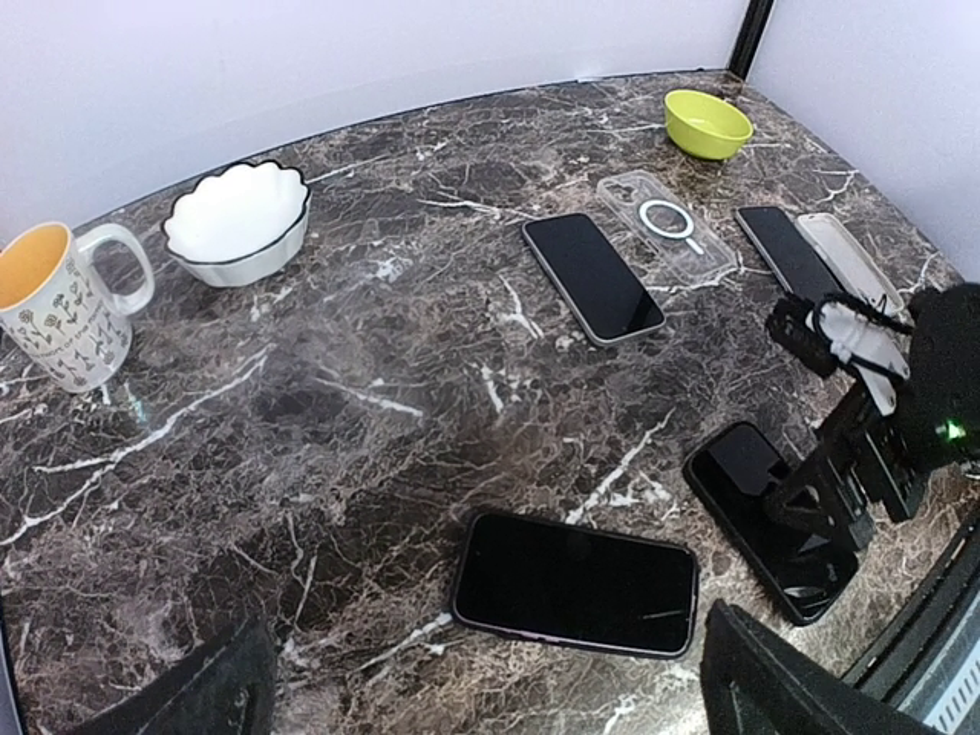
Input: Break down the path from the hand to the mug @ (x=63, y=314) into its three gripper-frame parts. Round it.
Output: 30 cm left, 0 cm up and 22 cm forward
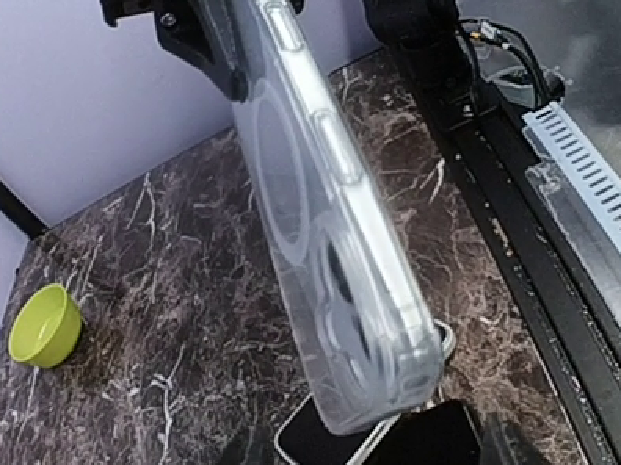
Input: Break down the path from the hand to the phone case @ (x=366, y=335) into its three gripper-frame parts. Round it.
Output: 0 cm left, 1 cm up and 2 cm forward
